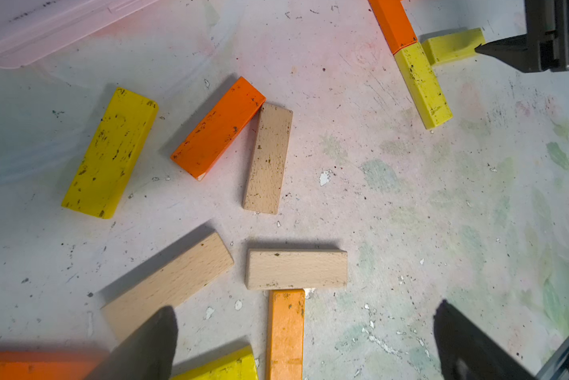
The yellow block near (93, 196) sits 19.1 centimetres from the camera.
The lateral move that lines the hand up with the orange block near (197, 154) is 8.7 centimetres left.
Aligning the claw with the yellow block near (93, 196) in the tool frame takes 15.0 centimetres left and 2.2 centimetres down.
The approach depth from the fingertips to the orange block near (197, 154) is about 13.1 centimetres.
